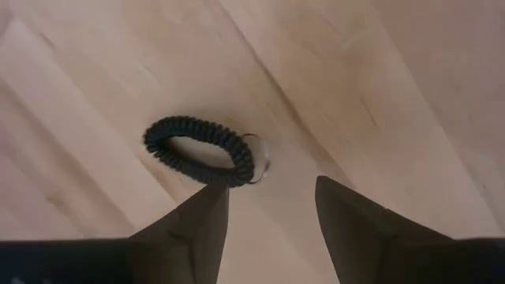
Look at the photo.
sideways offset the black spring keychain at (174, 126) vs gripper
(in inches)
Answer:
Left 1.9 in
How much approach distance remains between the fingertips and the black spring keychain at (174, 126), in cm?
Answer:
~2.8 cm
